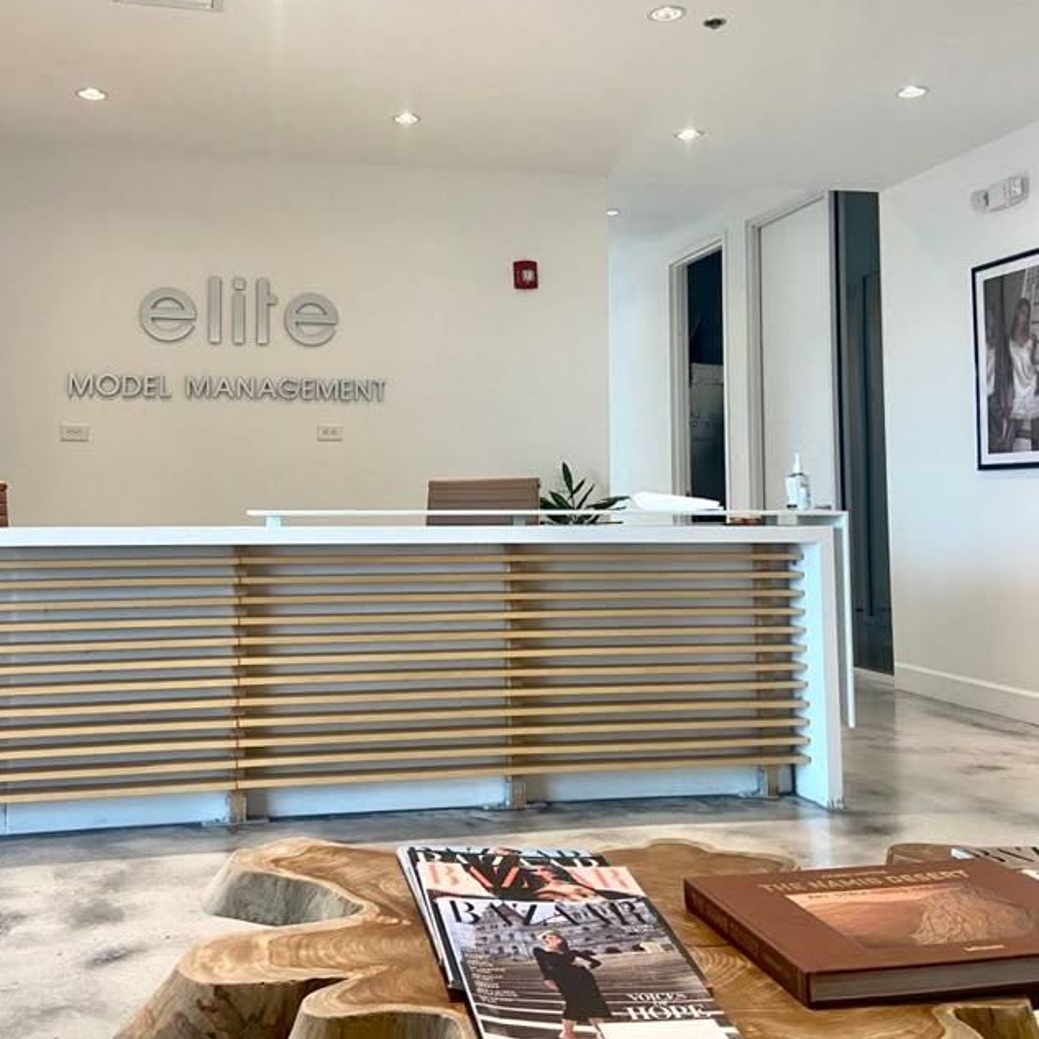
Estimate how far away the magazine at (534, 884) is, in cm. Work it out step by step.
Edges: (410, 893), (643, 893)
Real size ~ 27.2 cm
Size in the image = 643 - 410 = 233 px
Focal length ~ 1190 px
Depth = focal length * real size / size in the image = 1190 * 27.2 / 233 = 138.9 cm
